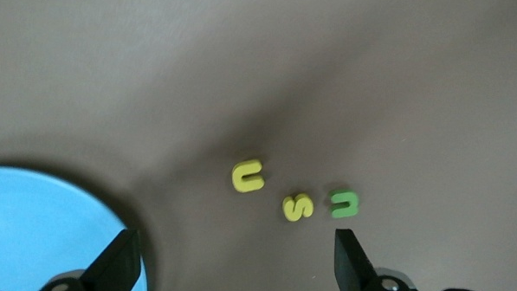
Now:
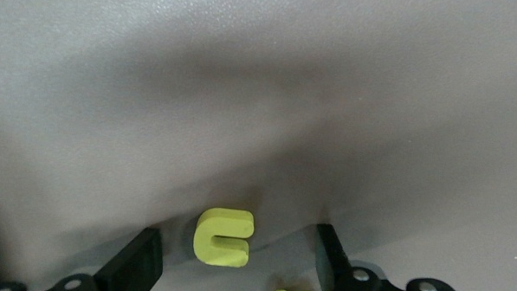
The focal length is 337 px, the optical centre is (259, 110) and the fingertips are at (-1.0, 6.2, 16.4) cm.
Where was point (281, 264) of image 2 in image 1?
[289, 180]
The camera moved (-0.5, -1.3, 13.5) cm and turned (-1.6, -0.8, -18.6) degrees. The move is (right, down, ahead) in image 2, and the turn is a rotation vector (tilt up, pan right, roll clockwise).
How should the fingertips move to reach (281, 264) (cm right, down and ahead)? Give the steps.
Same point in image 1: (289, 180)
Lens distortion: small
Corrected for the turn = (289, 180) rotated by (1.6, 0.8, 18.6) degrees = (271, 177)
Shift in y = 177 - 264 = -87 px
Pixels from centre = 177 - 110 = 67 px
Depth = (focal length * move down - pixels from centre * move ahead) / shift = (337 * (-1.3) - 67 * 13.5) / (-87) = (-438.1 - 904.5) / (-87) = -1342.6 / (-87) = 15.4 cm
Right of the camera = (x - centre x) * depth / focal length = (281 - 259) * 15.4 / 337 = 1.0 cm
Down from the camera = (y - centre y) * depth / focal length = (264 - 110) * 15.4 / 337 = 7.0 cm
From the fingertips = (right, down, depth) - fingertips = (1.0, 7.0, 15.4) - (-1.0, 6.2, 16.4) = (2.0, 0.8, -1.0) cm
Would closing now pinch that exact spot? maybe
